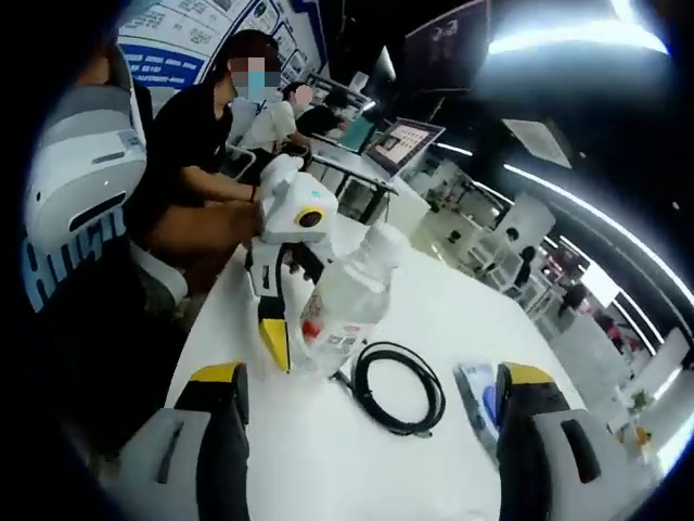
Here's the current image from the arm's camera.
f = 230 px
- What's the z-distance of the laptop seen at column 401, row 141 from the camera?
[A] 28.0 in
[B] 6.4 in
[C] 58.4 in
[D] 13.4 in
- A
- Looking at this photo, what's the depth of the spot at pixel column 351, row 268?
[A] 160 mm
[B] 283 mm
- A
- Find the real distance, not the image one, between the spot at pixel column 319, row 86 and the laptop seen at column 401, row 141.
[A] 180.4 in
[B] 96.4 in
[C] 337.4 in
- A
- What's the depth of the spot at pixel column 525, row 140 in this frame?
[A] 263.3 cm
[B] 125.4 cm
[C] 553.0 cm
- A
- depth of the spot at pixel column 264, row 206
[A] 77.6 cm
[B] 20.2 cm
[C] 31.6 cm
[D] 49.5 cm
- B
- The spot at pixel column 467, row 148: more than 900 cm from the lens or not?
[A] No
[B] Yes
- A
